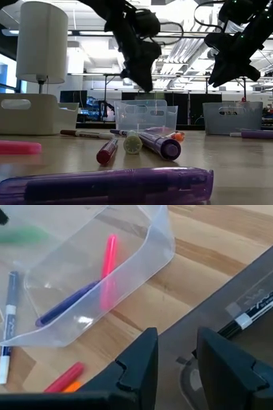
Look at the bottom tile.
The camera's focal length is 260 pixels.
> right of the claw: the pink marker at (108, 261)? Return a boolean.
false
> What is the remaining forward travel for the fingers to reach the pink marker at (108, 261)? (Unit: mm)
187 mm along the approach axis.
